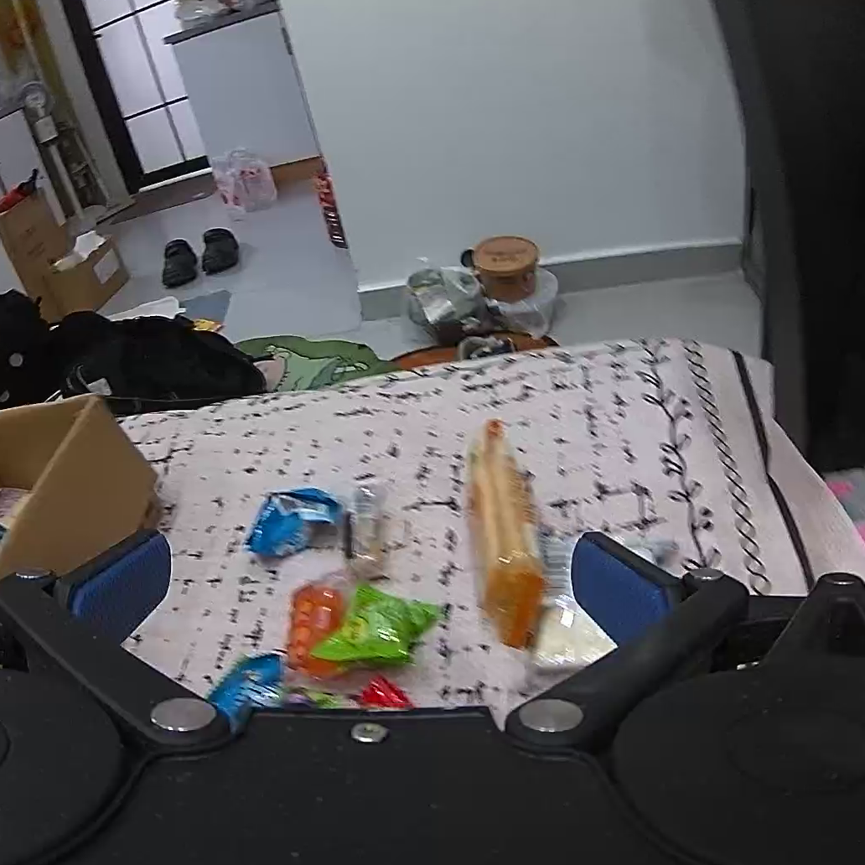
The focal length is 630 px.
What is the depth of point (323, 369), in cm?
135.3
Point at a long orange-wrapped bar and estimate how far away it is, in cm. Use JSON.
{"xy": [502, 518], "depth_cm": 27.0}
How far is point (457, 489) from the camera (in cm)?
34.7
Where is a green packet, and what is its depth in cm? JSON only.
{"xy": [381, 628], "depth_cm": 25.9}
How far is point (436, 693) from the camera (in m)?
0.255
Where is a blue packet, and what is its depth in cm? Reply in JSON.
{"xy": [288, 518], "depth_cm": 33.9}
